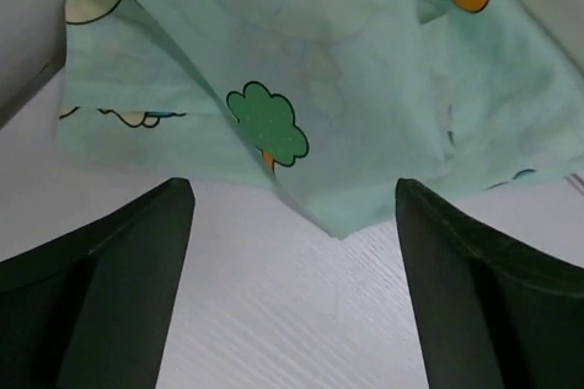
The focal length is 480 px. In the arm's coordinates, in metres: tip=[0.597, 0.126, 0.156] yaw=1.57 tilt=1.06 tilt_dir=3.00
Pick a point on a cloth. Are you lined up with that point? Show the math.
Cloth: at (312, 79)
Spot straight below the gripper: (244, 197)
Gap right in the image ≈ 0.021 m
Gap up in the image ≈ 0.050 m
Image right, in the arm's axes = (cos(yaw), sin(yaw)) = (cos(1.57), sin(1.57)) = (0.001, 1.000)
Image up, in the arm's axes = (-sin(yaw), cos(yaw)) = (-1.000, 0.001)
Move = gap right × image right + gap up × image up = 0.021 × (0.001, 1.000) + 0.050 × (-1.000, 0.001) = (-0.050, 0.021) m
New position = tip + move = (0.597, 0.126) + (-0.050, 0.021) = (0.547, 0.147) m
Distance to move = √((-0.050)² + 0.021²) = 0.054 m
Lined up (within 0.02 m)? 0.054 ≥ 0.02, so no
